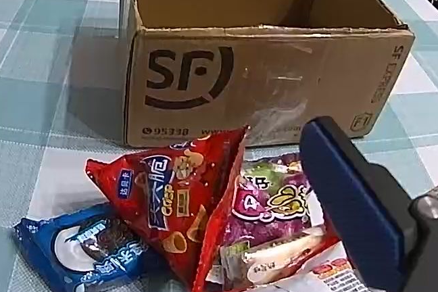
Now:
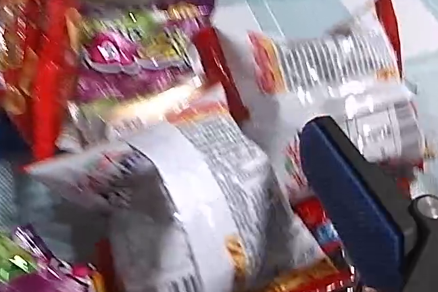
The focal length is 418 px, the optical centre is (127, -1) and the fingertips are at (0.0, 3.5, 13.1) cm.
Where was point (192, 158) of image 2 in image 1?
out of view
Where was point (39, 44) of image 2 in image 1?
[210, 202]
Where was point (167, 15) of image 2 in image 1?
[288, 168]
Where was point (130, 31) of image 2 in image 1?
[256, 179]
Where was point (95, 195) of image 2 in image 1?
out of view
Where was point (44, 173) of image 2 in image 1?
out of view
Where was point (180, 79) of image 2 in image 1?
[303, 229]
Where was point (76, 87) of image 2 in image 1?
[223, 232]
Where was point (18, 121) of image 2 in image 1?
[174, 258]
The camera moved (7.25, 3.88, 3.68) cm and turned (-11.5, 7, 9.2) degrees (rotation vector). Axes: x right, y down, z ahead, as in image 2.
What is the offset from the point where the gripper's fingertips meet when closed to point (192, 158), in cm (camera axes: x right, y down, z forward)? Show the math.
Match in image 1: out of view, so can't triangulate
Depth ≈ 12.4 cm
Right of the camera ≈ 2.1 cm
Down from the camera ≈ 5.0 cm
From the fingertips = (right, down, depth) - fingertips = (2.1, 5.0, 12.4) - (0.0, 3.5, 13.1) = (2.1, 1.5, -0.7) cm
Between the fingers? maybe
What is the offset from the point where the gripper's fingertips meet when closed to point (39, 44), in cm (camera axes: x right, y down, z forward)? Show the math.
Match in image 1: (210, 202)
Lens distortion: too large to triangulate
Depth ≈ 19.1 cm
Right of the camera = (x - centre x) · depth / focal length = (39 - 127) · 19.1 / 418 = -4.0 cm
Down from the camera = (y - centre y) · depth / focal length = (44 - (-1)) · 19.1 / 418 = 2.1 cm
From the fingertips = (right, down, depth) - fingertips = (-4.0, 2.1, 19.1) - (0.0, 3.5, 13.1) = (-4.0, -1.4, 6.0) cm
Between the fingers? no
